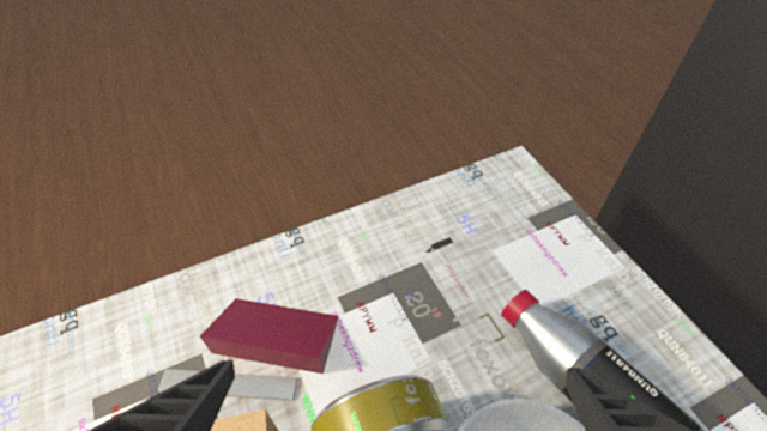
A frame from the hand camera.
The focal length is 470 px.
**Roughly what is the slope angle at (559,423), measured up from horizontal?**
Approximately 70°

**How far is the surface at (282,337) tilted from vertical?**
Approximately 58°

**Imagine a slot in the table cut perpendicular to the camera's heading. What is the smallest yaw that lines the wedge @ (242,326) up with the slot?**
Approximately 11°

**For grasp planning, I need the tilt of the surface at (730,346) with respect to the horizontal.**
Approximately 90°

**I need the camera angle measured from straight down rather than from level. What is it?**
Approximately 39°

